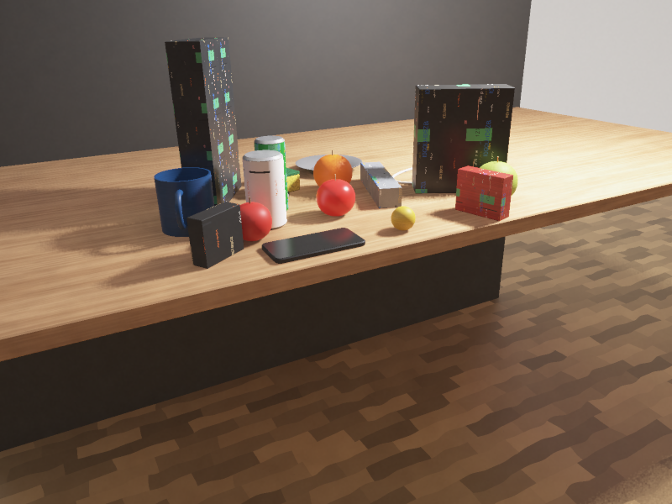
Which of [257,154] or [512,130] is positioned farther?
[512,130]

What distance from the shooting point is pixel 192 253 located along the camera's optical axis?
30.58 inches

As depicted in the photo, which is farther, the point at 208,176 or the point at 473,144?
the point at 473,144

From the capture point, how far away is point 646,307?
2306 mm

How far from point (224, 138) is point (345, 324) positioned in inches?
45.89

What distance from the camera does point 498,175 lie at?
35.97 inches

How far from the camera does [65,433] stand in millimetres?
1663

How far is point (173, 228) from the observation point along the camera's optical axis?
0.887m

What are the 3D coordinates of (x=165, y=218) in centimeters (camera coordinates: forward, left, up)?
(88.6, 27.6, 5.4)

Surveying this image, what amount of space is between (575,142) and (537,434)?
0.852 m

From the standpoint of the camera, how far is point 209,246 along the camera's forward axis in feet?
2.519

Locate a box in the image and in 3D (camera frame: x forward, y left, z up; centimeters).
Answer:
(484, 192), at (93.5, -25.3, 10.1)

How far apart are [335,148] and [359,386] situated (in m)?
0.827

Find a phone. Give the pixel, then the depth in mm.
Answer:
(312,245), 824 mm

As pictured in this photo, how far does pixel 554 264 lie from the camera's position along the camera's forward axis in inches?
107.34

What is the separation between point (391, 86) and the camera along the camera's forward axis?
1796 mm

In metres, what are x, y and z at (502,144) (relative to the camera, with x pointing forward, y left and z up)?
(1.044, -0.318, 0.204)

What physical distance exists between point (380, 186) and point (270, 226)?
0.249m

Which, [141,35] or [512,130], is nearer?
[141,35]
